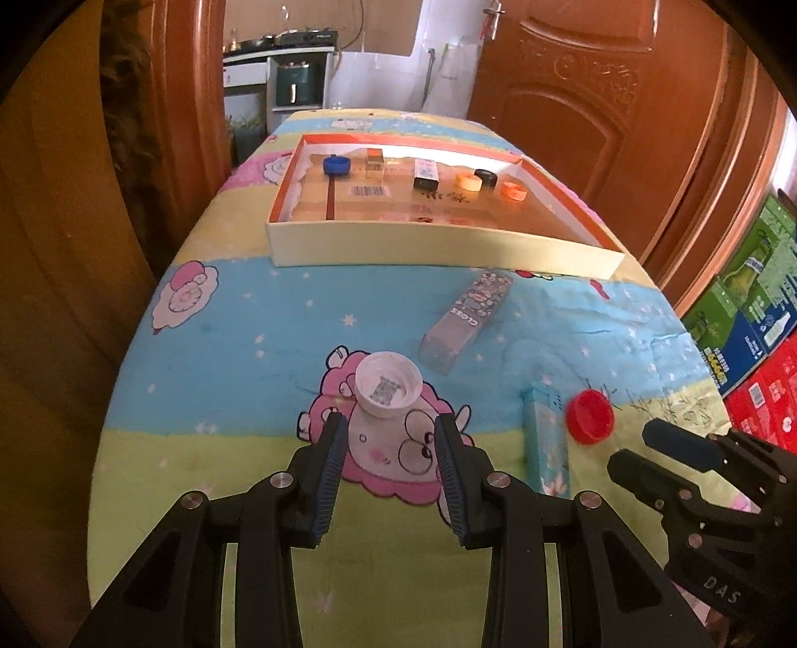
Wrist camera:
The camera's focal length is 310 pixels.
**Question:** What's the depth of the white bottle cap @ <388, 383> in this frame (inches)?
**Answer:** 5.7 inches

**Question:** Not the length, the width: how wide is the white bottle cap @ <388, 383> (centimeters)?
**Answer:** 3.1 centimeters

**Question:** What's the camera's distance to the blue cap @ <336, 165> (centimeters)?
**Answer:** 28.0 centimeters

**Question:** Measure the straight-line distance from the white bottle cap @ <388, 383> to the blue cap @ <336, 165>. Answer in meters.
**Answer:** 0.251 meters

